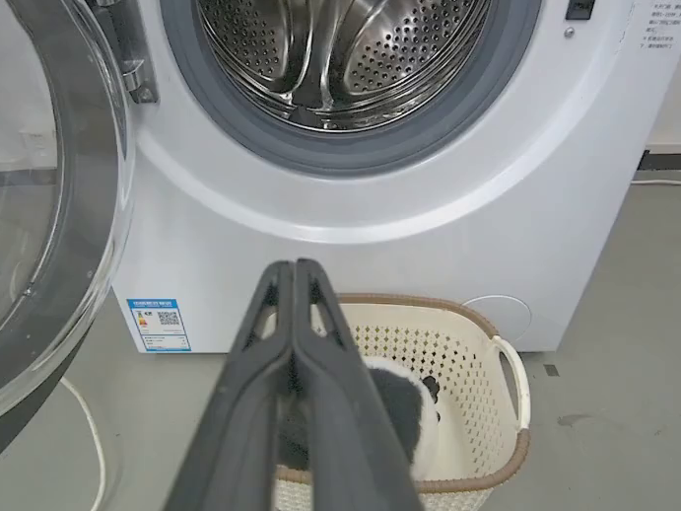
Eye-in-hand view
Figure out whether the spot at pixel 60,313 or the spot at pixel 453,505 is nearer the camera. the spot at pixel 60,313
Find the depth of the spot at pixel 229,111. 0.489 metres
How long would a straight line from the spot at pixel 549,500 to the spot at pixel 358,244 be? 0.375 metres
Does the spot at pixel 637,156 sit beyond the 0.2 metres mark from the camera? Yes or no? yes
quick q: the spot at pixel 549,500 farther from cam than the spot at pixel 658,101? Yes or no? yes
